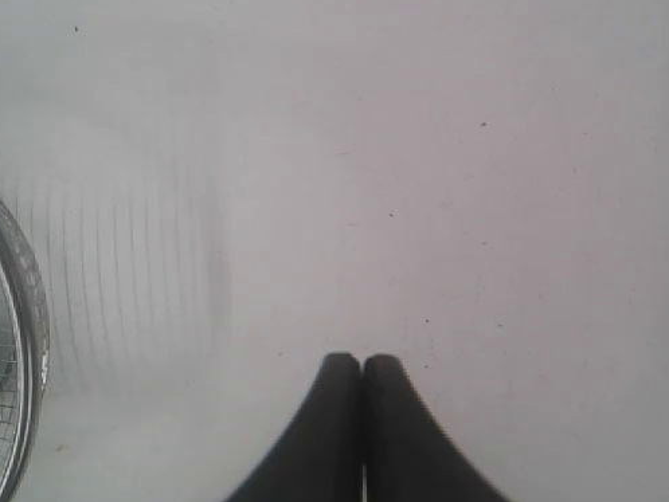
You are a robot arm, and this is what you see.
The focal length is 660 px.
the point at (465, 153) depth	9.3 in
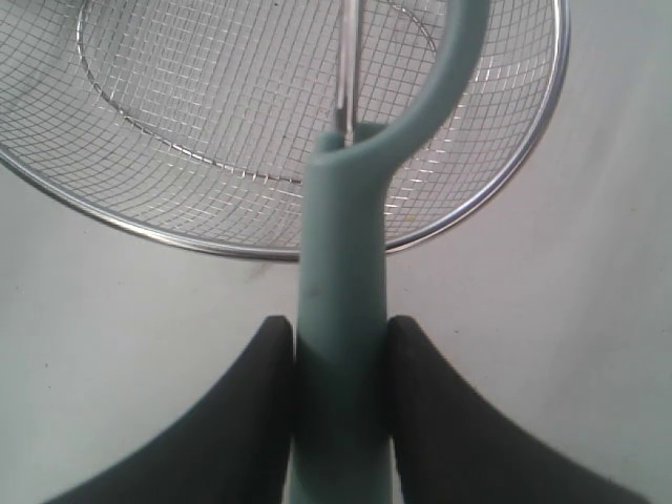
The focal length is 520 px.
the point at (98, 83) depth	12.1 in
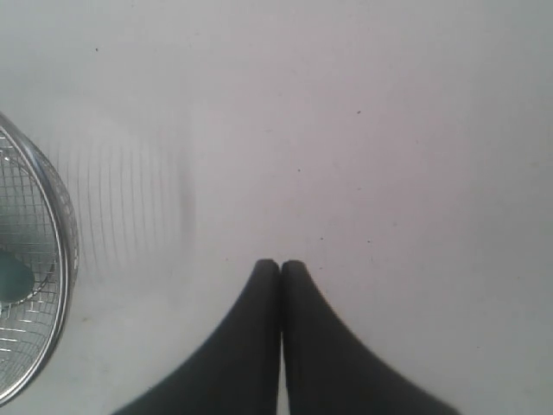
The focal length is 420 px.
the point at (287, 272) depth	4.2 in
